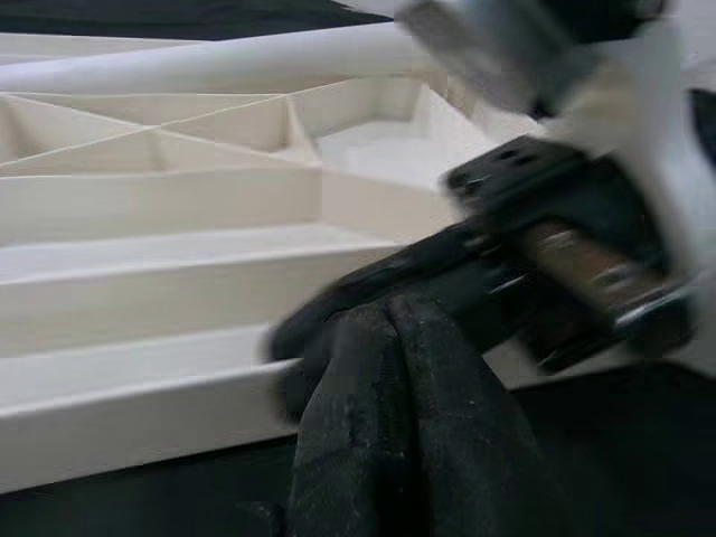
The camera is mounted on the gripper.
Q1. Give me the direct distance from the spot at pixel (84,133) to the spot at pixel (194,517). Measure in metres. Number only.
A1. 0.250

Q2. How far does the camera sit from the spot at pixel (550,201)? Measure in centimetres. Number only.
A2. 12.2

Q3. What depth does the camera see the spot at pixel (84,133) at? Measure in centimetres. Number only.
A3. 28.4

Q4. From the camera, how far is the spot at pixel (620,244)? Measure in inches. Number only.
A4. 4.3

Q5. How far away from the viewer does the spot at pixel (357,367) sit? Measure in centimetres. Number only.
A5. 6.8

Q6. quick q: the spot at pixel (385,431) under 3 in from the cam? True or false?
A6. true

